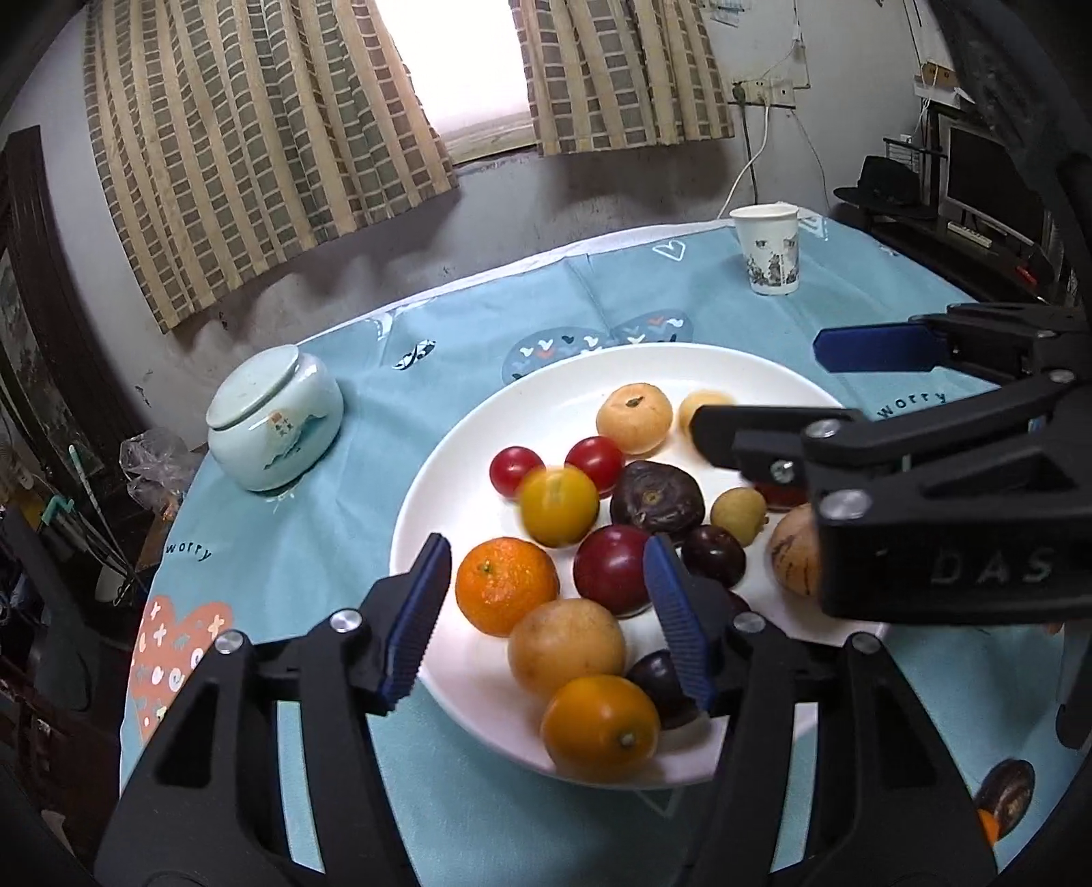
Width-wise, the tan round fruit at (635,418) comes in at 1.6 in.
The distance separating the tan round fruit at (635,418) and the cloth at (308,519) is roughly 9.2 in.
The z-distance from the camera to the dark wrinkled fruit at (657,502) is 7.4 in.
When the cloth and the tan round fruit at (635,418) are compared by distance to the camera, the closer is the tan round fruit.
